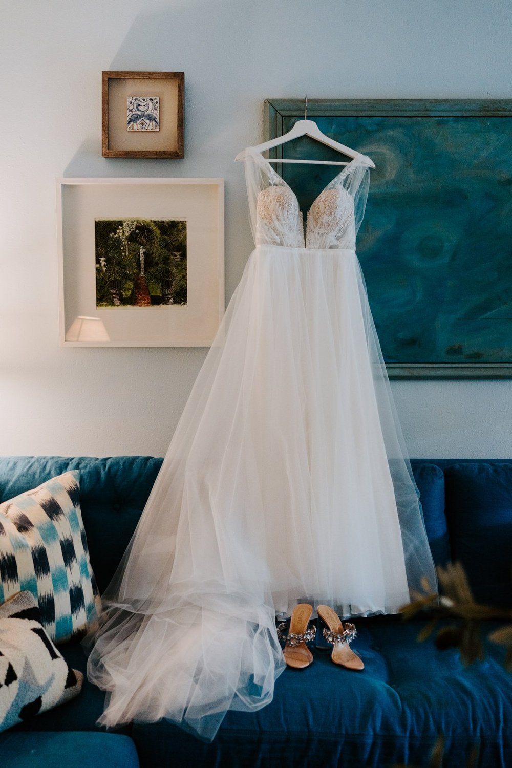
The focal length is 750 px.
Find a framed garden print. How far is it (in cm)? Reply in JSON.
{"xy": [142, 259], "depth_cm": 269.1}
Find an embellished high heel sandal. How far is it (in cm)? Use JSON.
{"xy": [339, 638], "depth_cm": 217.9}
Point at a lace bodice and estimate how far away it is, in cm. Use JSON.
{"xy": [321, 214], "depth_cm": 244.0}
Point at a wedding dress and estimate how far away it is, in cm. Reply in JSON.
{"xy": [267, 480], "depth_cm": 230.5}
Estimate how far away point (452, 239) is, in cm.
268.2
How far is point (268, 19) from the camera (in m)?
2.640
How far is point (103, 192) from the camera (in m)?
2.675
